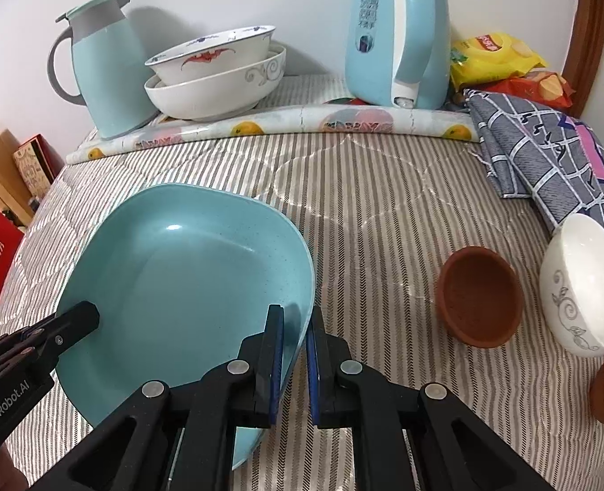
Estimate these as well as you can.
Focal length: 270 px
### The point at column 195, row 397 and the point at column 84, row 262: how much farther off is the second one, in m? Return JSON.
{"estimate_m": 0.071}

### Tell me if the point at column 251, row 412 is beyond 0.03 m from the camera. Return JSON.
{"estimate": true}

### Guess how far the point at column 157, row 177 is from the lens. In m, please. Return JSON.
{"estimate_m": 0.277}

### What distance is the point at column 77, row 302 from the camera at, in m? Return JSON.
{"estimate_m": 0.125}

### Please report the distance between the lens and the point at column 199, row 320. In m, please. Return JSON.
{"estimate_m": 0.142}

### Report the point-to-point distance between the point at column 77, row 302 and the point at column 199, row 320. In m, please. Return JSON.
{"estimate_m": 0.084}

### How far is the point at column 160, row 33 from where the picture was taken, in m? Return JSON.
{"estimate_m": 0.313}

### In three-dimensional space, how far apart are the point at column 251, row 412 and the point at column 160, row 33, in m? Return JSON.
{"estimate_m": 0.529}

